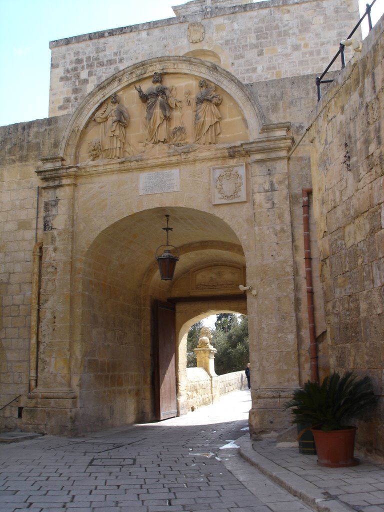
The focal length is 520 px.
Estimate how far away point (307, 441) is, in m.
5.684
